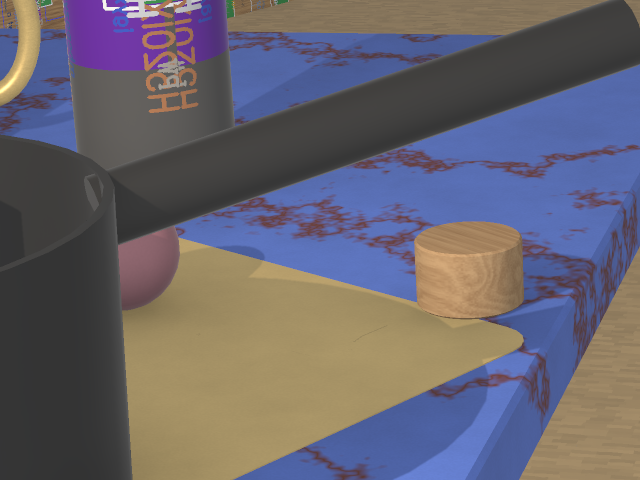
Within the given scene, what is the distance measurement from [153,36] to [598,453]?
190.3cm

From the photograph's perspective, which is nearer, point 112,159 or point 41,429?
point 41,429

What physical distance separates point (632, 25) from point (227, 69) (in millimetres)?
278

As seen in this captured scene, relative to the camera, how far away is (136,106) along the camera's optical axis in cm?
91.1

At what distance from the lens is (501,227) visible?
2.674 feet

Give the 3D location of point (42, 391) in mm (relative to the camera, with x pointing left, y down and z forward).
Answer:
(73, 40, 599)

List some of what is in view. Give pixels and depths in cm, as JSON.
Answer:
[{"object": "cylinder", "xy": [469, 270], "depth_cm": 79.0}]

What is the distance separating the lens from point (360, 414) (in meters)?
0.722

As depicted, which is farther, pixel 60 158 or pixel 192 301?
pixel 192 301

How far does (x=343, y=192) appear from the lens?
0.949 m

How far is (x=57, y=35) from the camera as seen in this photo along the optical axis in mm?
1256

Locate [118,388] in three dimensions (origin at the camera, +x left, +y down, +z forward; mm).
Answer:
(57, 42, 641)

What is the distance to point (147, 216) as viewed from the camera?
656 mm

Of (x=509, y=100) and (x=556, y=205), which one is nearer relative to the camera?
(x=509, y=100)

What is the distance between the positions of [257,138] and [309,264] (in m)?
0.205

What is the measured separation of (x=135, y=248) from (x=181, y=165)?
14.9cm

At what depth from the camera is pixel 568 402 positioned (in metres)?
2.886

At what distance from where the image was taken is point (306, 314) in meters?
0.811
